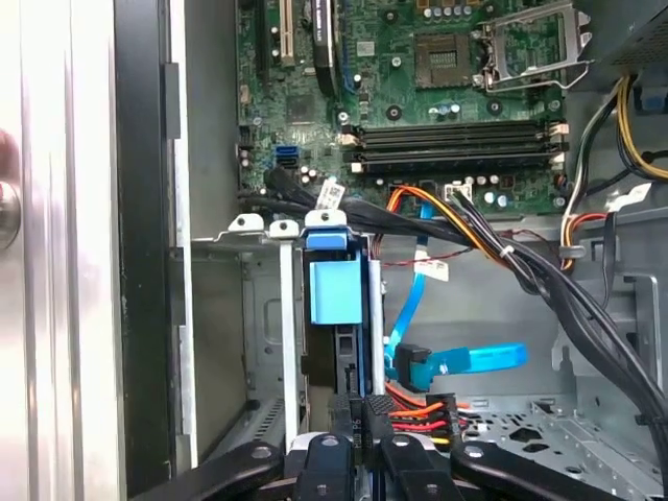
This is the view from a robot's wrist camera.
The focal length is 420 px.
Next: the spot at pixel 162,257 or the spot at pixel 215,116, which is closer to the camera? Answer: the spot at pixel 162,257
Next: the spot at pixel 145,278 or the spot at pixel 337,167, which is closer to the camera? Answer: the spot at pixel 145,278
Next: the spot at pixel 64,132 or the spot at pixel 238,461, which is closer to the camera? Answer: the spot at pixel 238,461
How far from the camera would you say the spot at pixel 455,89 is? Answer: approx. 31.1 centimetres
